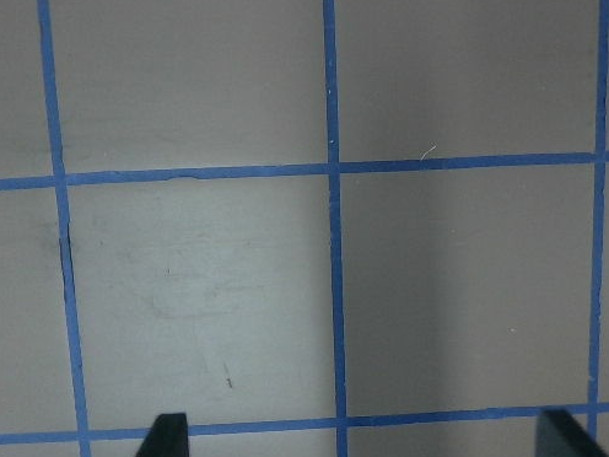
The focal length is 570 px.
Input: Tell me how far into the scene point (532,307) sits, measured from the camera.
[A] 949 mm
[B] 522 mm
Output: [B] 522 mm
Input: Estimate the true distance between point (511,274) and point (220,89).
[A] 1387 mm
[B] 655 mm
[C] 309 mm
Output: [C] 309 mm
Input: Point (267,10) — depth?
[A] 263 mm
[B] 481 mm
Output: [B] 481 mm
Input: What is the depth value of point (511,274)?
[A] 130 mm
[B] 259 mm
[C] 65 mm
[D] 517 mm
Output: [D] 517 mm
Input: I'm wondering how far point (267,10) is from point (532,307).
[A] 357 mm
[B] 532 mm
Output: [A] 357 mm
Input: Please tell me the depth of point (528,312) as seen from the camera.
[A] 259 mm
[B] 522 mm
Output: [B] 522 mm
